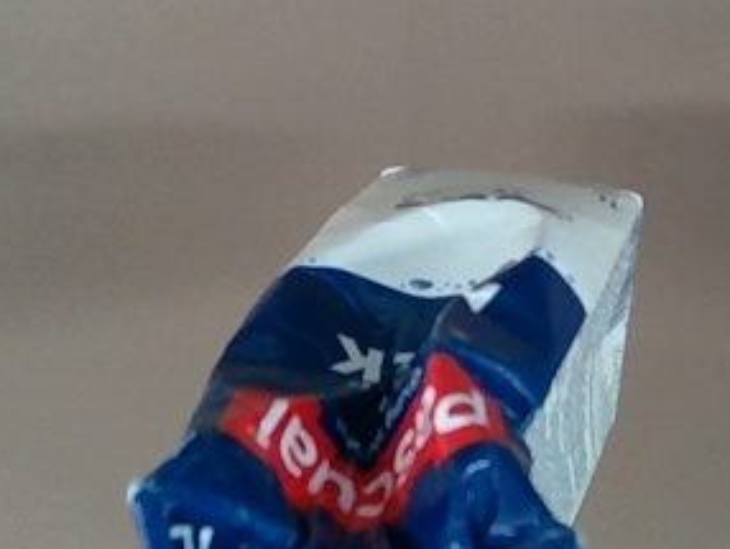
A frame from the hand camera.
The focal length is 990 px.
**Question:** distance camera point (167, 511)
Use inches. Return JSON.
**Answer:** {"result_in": 4.6}

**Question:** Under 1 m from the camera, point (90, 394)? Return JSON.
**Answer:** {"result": true}

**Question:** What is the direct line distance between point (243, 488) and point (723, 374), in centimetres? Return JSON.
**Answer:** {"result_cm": 51.9}

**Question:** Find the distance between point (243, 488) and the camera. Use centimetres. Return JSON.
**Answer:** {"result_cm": 11.6}

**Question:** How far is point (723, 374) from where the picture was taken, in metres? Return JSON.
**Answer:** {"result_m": 0.581}

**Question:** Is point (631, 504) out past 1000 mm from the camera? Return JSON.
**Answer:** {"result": false}

